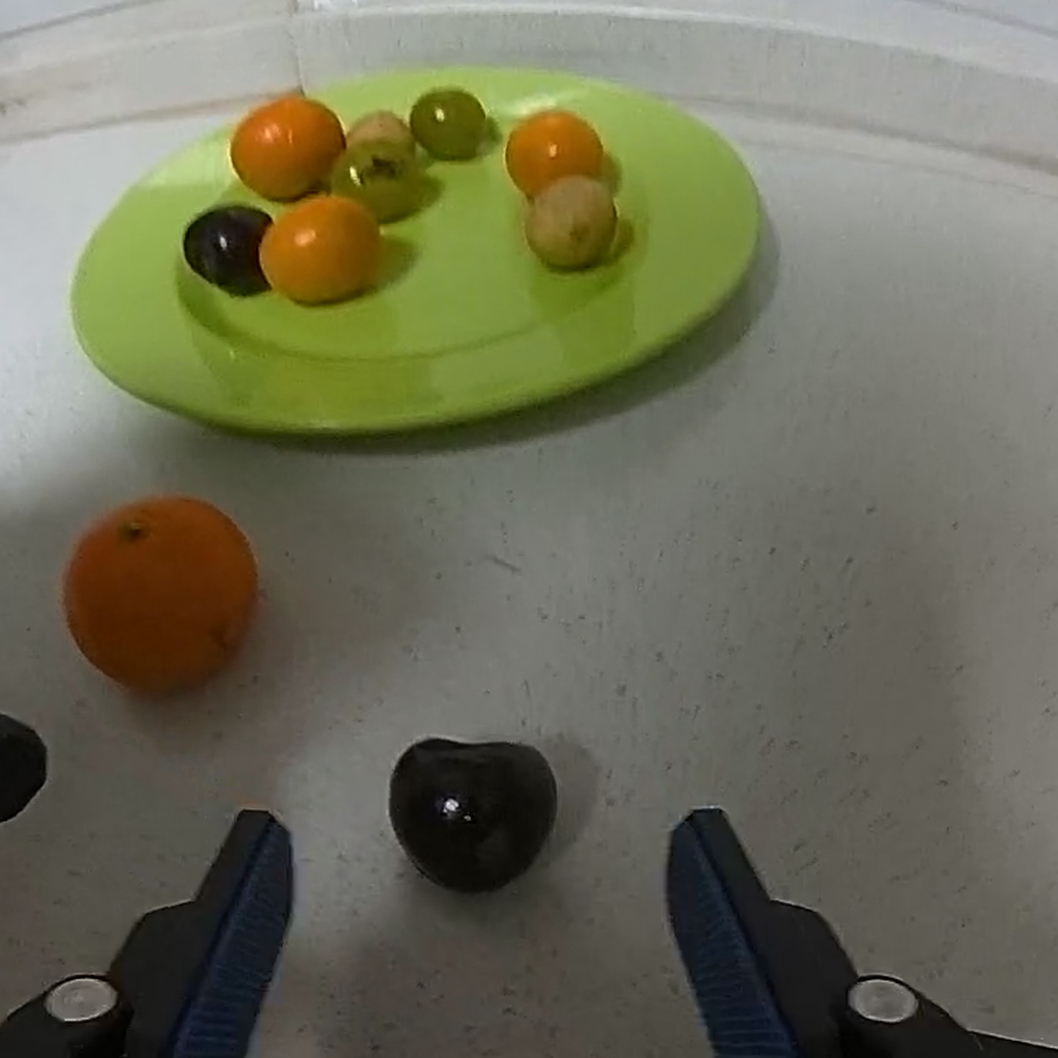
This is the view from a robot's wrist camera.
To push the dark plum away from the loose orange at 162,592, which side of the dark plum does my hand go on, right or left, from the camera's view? Left.
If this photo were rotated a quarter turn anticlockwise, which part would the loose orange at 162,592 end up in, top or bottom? Bottom.
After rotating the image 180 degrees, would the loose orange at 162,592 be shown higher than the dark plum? No.
